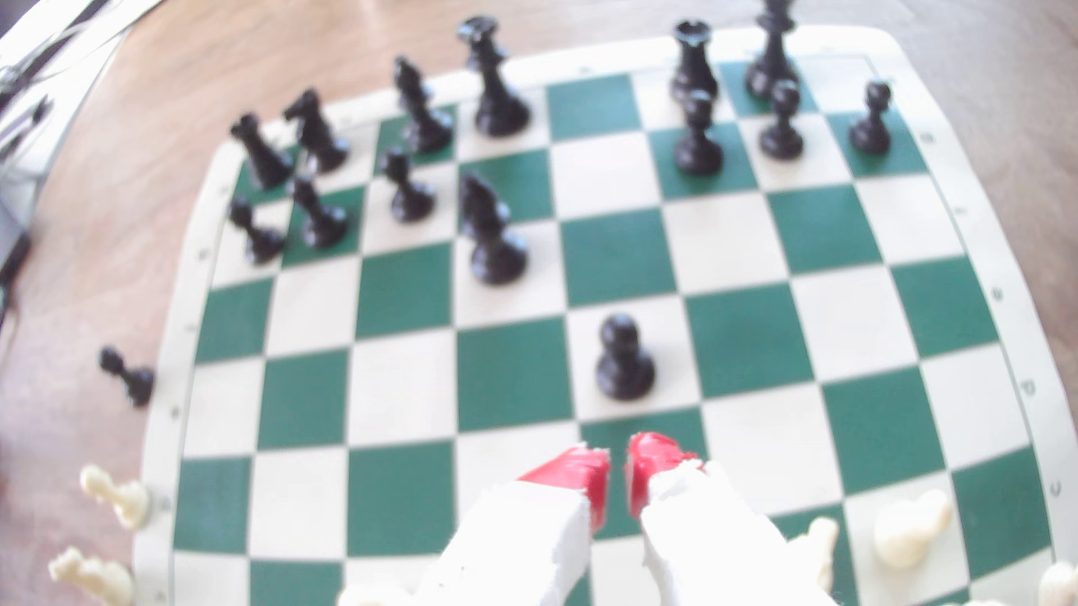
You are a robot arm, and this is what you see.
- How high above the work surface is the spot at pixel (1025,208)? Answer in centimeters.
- 0.0 cm
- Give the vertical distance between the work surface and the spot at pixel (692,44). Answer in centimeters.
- 3.5 cm
